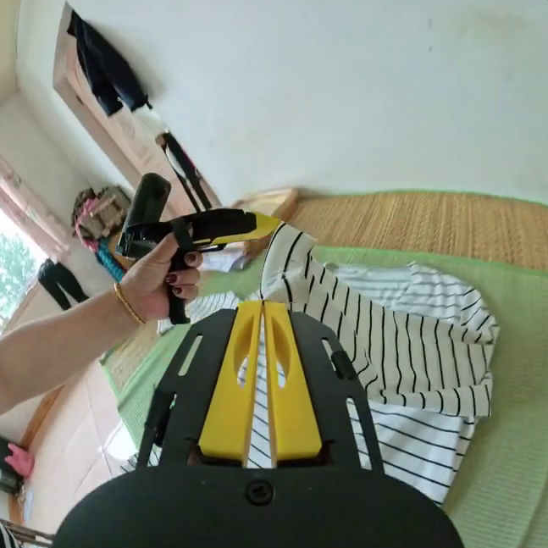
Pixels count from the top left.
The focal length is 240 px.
> Depth reading at the surface at <104, 151>?
A. 116.1 cm
B. 173.0 cm
C. 257.7 cm
B. 173.0 cm
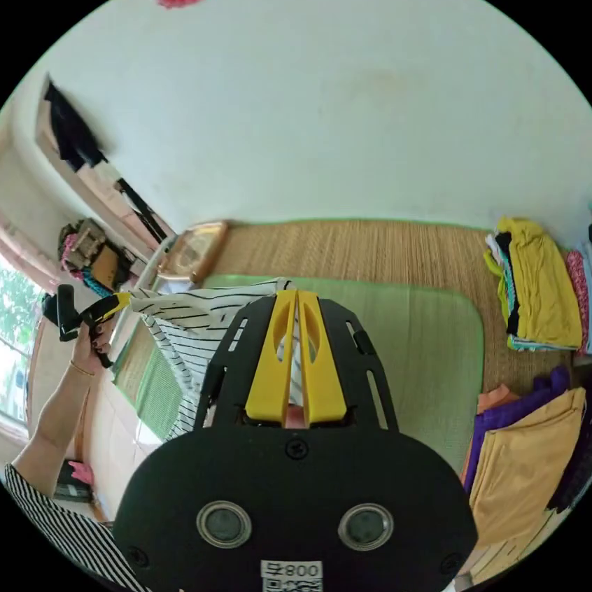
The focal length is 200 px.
> Depth reading at the surface at <124, 285>?
A. 115.2 cm
B. 193.8 cm
B. 193.8 cm
